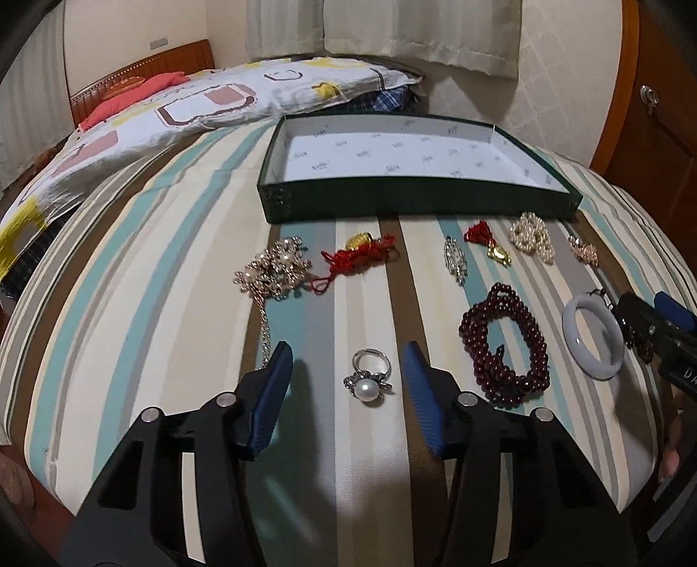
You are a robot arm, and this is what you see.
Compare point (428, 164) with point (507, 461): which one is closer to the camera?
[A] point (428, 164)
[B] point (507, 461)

[B] point (507, 461)

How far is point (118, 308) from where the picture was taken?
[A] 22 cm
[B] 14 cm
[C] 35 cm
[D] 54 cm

[B] 14 cm

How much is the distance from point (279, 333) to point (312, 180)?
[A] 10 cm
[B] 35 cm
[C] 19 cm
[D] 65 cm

[A] 10 cm

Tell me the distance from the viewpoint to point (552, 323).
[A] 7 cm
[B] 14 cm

[B] 14 cm

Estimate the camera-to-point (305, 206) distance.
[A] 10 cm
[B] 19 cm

[B] 19 cm

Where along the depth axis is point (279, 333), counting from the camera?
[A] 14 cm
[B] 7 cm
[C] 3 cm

[A] 14 cm

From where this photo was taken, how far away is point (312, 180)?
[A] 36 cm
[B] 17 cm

[B] 17 cm

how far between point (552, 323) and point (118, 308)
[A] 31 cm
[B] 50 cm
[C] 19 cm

[A] 31 cm

